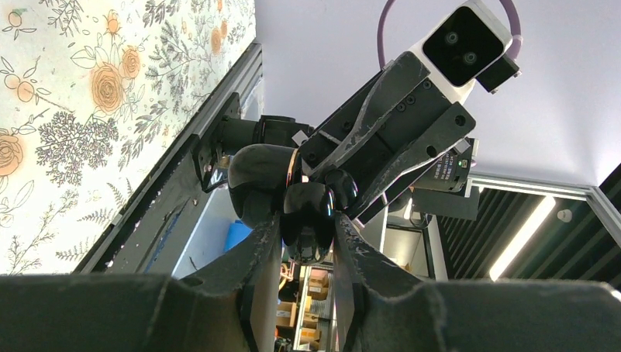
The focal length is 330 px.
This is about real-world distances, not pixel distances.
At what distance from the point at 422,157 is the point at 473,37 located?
0.094 metres

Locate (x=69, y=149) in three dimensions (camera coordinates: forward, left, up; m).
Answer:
(0.251, 0.183, 0.020)

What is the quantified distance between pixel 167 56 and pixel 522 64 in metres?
0.726

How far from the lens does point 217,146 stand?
52.9 cm

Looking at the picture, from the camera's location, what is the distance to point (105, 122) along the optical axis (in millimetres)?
287

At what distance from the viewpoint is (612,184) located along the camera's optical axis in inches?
87.52

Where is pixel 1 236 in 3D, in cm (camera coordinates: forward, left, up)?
(20.6, 19.3, -3.8)

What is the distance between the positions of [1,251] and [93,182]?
0.085m

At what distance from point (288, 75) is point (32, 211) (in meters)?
0.666

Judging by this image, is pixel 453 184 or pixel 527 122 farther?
pixel 527 122

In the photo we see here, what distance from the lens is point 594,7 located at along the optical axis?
2.094ft

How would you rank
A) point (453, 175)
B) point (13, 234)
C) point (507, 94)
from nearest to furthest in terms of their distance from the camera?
point (13, 234), point (453, 175), point (507, 94)

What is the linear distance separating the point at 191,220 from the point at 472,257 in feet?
14.199

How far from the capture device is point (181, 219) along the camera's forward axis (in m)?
0.455

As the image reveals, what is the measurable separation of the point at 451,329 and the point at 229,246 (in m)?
0.681

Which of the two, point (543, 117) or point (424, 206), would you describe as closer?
point (543, 117)

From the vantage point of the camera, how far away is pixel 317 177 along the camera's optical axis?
5.82 inches

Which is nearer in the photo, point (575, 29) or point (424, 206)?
point (575, 29)

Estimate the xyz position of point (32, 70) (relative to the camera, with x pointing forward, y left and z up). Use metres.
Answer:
(0.213, 0.179, 0.068)

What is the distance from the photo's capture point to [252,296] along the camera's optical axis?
0.069m

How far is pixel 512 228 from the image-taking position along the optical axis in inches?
134.82

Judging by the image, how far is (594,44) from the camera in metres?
0.680

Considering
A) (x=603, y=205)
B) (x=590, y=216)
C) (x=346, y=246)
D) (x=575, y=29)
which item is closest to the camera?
(x=346, y=246)
